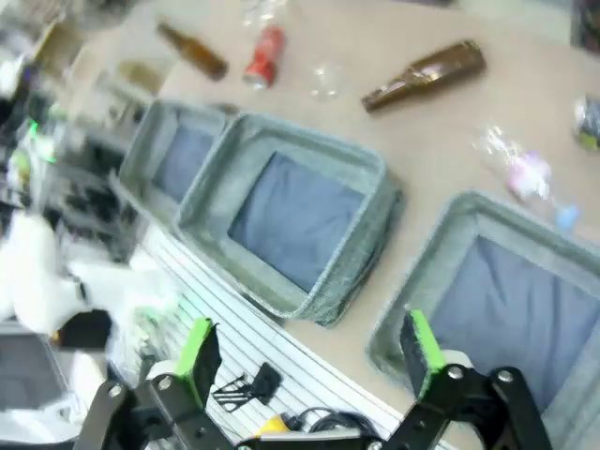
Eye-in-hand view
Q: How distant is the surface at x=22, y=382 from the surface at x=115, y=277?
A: 291.2 cm
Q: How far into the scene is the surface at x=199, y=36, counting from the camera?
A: 80.8 cm
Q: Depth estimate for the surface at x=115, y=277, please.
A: 77.4 cm
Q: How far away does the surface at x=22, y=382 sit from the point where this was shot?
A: 221.2 cm
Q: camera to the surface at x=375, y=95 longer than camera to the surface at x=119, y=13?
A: no
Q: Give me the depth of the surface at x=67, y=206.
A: 190.5 cm
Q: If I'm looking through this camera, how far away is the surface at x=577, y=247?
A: 26.1 cm
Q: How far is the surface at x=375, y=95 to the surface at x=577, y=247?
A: 34.2 cm
